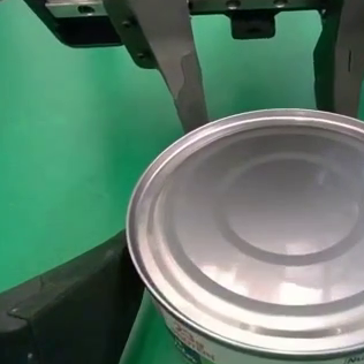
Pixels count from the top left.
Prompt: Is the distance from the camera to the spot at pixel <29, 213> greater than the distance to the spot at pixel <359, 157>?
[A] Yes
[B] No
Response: A

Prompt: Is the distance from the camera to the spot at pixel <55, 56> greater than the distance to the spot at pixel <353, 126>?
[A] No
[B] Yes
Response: B

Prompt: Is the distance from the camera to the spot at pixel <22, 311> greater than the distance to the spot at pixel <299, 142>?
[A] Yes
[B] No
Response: B

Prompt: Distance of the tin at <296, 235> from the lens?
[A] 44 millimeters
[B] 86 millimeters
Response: B

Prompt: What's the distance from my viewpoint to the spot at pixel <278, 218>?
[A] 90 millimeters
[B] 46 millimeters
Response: A

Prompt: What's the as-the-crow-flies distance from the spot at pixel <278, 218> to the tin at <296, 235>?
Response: 7 millimeters

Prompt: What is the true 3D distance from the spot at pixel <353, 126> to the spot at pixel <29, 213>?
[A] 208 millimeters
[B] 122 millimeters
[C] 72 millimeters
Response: B

